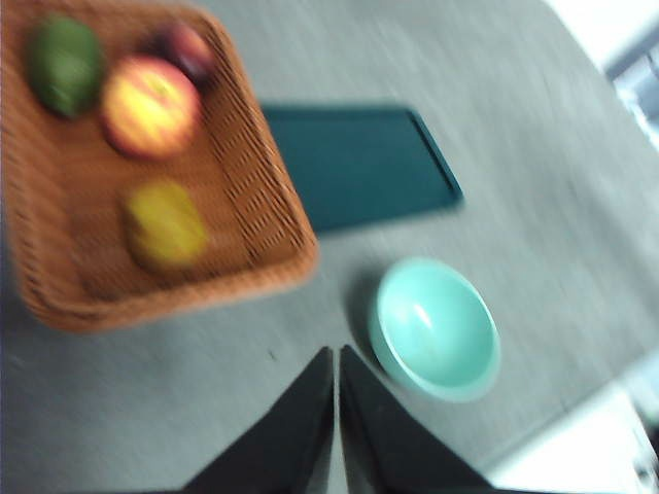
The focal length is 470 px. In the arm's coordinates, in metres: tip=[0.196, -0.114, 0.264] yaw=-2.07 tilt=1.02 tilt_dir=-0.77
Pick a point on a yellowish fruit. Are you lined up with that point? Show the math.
Yellowish fruit: pixel (166, 223)
Where the gripper would land if it went straight down: (193, 489)
Offset right in the image ~ -0.056 m
Offset up in the image ~ 0.156 m
Image right, in the arm's axes = (cos(yaw), sin(yaw)) = (cos(-2.07), sin(-2.07)) = (-0.479, -0.878)
Image up, in the arm's axes = (-sin(yaw), cos(yaw)) = (0.878, -0.479)
Move = offset right * image right + offset up * image up = -0.056 * (-0.479, -0.878) + 0.156 * (0.878, -0.479) = (0.164, -0.026) m
Goal = tip + move = (0.196, -0.114) + (0.164, -0.026) = (0.360, -0.140) m
Distance to move = sqrt(0.164**2 + (-0.026)**2) = 0.166 m
Lined up (within 0.02 m)? 0.166 >= 0.02, so no
